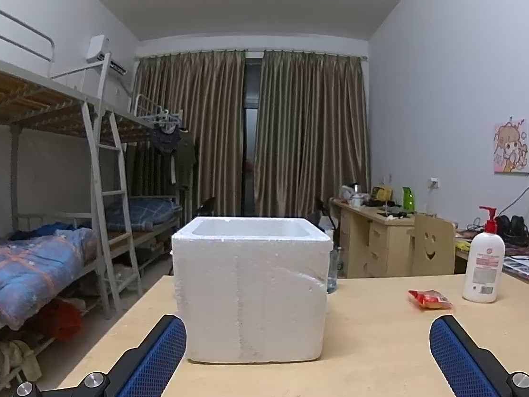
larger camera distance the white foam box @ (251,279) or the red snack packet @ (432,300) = red snack packet
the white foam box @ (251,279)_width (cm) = 17.1
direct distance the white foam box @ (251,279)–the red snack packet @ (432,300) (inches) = 13.9
